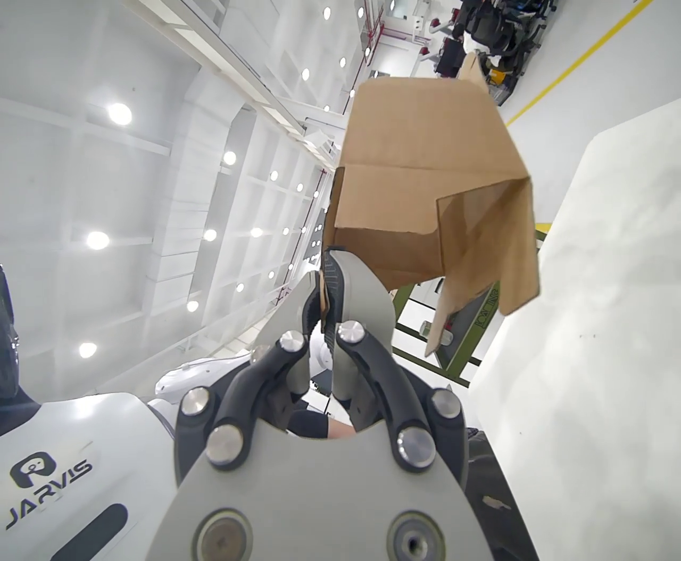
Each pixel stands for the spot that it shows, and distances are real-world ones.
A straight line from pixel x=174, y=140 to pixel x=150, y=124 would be 0.37 m long.
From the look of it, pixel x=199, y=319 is 5.22 m from the camera.
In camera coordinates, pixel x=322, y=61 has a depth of 5.36 m.
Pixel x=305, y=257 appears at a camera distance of 7.40 m.
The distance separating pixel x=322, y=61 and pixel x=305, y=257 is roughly 4.70 m.
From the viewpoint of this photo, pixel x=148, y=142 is 3.48 m away.
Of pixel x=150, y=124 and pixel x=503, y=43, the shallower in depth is pixel x=503, y=43.
